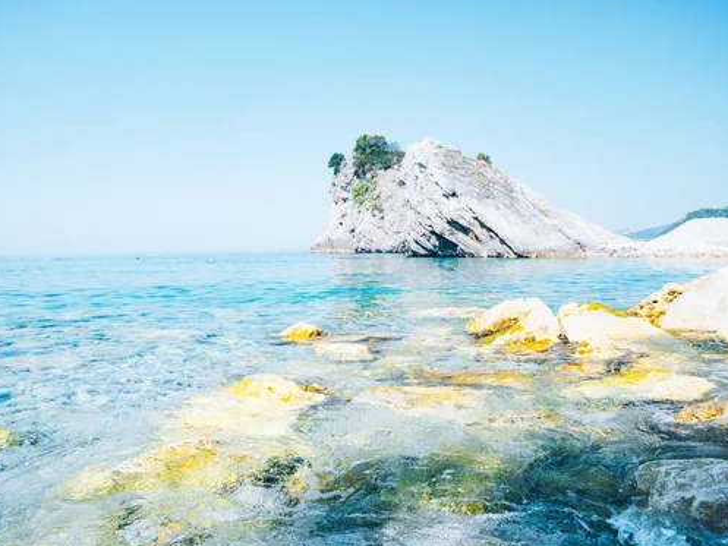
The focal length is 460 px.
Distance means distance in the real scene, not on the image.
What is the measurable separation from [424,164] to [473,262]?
1682cm

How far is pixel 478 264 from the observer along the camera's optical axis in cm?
4426

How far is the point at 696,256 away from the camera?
181 ft

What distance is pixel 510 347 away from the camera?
33.2 ft

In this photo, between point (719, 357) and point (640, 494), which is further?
point (719, 357)

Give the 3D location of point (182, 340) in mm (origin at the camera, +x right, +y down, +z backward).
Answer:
(-4874, 1816, -12366)

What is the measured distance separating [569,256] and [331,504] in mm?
57490

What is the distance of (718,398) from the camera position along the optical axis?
6.42m

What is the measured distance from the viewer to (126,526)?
3812mm

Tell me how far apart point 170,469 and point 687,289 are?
13.5m

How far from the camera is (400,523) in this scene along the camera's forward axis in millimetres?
3807

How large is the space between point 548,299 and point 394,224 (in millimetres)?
59720

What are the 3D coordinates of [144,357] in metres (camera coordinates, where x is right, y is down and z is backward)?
(-4.92, 1.91, -10.32)

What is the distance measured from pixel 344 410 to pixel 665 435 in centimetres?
393

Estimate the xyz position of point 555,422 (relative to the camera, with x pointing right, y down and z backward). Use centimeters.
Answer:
(245, 191, -588)

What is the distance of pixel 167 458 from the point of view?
494 centimetres

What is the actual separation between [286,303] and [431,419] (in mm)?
14724

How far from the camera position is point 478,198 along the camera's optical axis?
55257mm

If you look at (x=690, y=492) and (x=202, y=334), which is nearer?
(x=690, y=492)

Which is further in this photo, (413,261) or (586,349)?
(413,261)

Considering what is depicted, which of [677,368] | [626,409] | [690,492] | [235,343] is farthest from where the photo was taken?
[235,343]

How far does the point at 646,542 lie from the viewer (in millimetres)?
3467

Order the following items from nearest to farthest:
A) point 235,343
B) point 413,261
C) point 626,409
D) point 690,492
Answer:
point 690,492, point 626,409, point 235,343, point 413,261
